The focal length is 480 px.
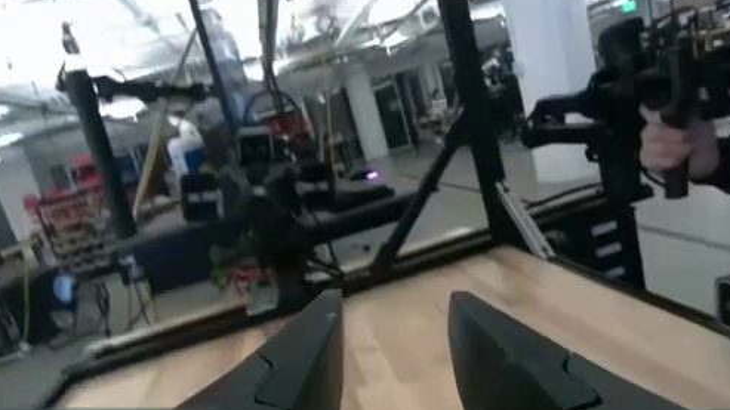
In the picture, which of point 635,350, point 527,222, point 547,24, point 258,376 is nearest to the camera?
point 258,376

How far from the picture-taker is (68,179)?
383.3 cm

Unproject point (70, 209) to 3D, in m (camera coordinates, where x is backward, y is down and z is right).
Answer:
(-3.432, 0.033, -2.154)

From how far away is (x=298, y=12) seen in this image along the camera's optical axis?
4246 mm

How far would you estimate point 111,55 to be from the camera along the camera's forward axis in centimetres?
359.4

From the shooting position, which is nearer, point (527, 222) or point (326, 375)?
point (326, 375)

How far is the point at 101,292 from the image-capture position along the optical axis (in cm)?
354.8

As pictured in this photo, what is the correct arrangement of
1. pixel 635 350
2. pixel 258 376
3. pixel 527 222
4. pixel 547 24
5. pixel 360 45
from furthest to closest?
pixel 360 45 → pixel 547 24 → pixel 527 222 → pixel 635 350 → pixel 258 376

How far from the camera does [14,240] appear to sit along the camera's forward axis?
3.744 meters

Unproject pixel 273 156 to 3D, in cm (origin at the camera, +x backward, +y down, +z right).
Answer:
(-64.7, -6.5, -12.4)

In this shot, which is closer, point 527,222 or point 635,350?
point 635,350

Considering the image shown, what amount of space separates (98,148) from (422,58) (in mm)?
3938

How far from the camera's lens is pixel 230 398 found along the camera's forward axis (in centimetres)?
5.9

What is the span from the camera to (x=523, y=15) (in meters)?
3.204

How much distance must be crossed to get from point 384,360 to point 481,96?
0.444m

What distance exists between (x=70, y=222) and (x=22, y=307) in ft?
2.255

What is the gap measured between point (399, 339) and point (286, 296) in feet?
0.803

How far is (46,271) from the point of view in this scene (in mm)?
3384

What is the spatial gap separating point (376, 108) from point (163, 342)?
146.97 inches

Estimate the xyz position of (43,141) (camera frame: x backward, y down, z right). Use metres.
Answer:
(-3.745, -0.506, -2.554)

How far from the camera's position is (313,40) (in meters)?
4.315

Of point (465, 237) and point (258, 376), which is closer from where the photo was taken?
point (258, 376)

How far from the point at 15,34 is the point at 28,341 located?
88.69 inches
